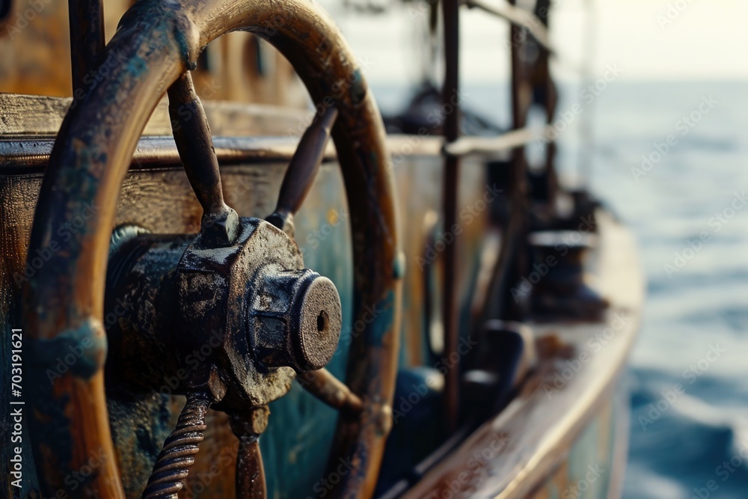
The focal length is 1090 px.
Operator: Can I get the width of the rusty metal fitting at (294, 319)?
Robot: Best guess: 9.2 centimetres.
Operator: The wooden spoke of wheel at (200, 161) width?
Robot: Approximately 2.8 centimetres.
Operator: Estimate how far the rusty metal fitting at (294, 319) lies from the wooden spoke of wheel at (200, 161) in the physical scene.
Robot: roughly 16.3 centimetres
Operator: width of the rusted hub nut at (254, 312)?
Robot: Maybe 15.4 centimetres.
Operator: How long is the wooden spoke of wheel at (200, 161) at its longest point?
Robot: Roughly 15.2 centimetres.
